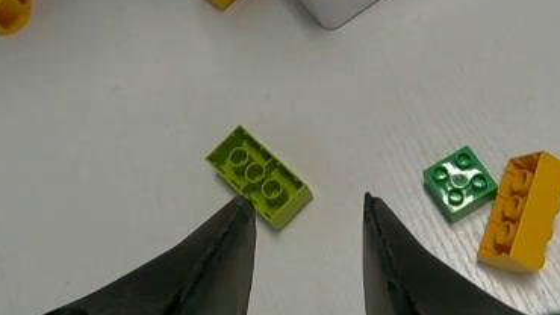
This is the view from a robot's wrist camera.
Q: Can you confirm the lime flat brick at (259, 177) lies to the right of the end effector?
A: No.
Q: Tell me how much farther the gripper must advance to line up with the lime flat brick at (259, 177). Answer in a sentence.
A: Looking down the gripper's axis, the fingertips are behind the lime flat brick at (259, 177) by 5.6 inches.
